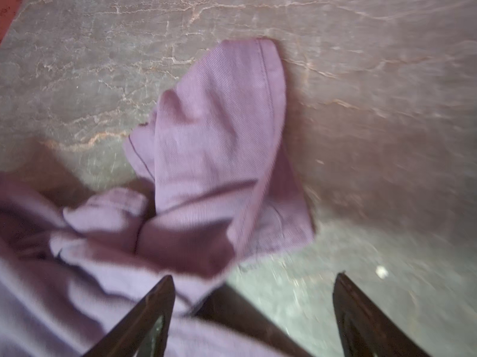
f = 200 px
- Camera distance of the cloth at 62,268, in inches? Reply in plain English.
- 7.6 in, roughly.
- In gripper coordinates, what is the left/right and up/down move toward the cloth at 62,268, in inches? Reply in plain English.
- Shift 7.2 in to the left and 2.8 in down.
